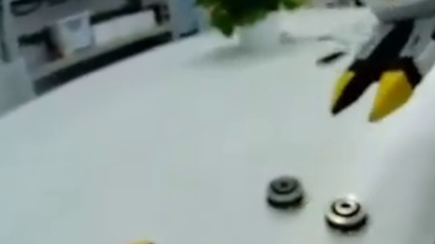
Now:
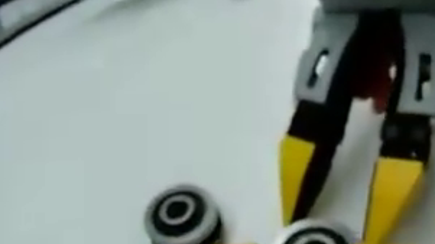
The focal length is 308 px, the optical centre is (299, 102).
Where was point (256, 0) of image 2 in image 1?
[337, 67]
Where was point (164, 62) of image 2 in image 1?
[269, 109]
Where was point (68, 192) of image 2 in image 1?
[209, 174]
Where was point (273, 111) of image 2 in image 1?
[338, 148]
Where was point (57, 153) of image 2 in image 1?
[196, 153]
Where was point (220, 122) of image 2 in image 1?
[307, 149]
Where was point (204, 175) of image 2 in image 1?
[296, 174]
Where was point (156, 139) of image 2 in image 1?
[268, 154]
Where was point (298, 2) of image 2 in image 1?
hidden
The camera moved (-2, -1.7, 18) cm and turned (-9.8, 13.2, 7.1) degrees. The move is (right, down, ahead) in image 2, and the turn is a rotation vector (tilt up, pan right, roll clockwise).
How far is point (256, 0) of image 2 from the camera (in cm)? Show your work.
Same point in image 1: (337, 67)
Lens distortion: too large to triangulate
Depth by eye ≈ 53.3 cm
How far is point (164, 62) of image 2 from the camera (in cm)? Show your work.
Same point in image 1: (269, 109)
Lens distortion: too large to triangulate
Depth by eye ≈ 34.1 cm
